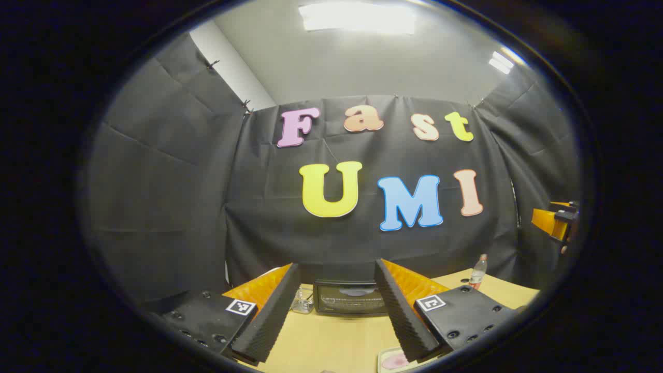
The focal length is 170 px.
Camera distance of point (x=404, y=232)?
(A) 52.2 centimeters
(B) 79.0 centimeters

(B) 79.0 centimeters

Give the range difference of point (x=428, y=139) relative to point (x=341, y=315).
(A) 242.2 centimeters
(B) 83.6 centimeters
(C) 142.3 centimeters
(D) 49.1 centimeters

(D) 49.1 centimeters

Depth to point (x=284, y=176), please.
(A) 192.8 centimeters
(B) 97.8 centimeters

(B) 97.8 centimeters

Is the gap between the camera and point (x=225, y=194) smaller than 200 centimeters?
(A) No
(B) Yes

(B) Yes

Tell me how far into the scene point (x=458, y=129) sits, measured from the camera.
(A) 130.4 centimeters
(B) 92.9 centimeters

(B) 92.9 centimeters

